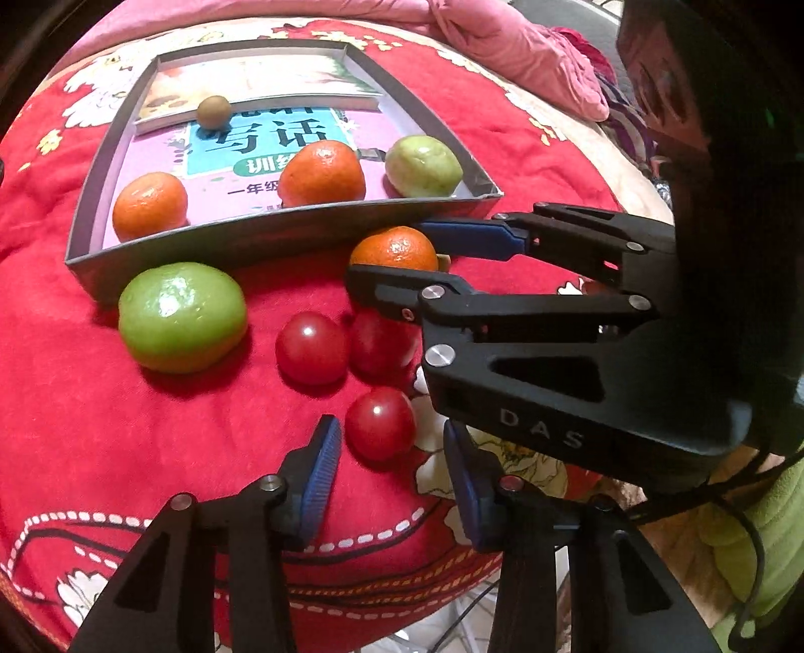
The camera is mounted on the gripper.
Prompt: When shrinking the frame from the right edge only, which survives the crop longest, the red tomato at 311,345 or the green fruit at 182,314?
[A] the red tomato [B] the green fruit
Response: B

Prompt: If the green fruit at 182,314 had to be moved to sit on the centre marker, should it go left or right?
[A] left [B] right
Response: B

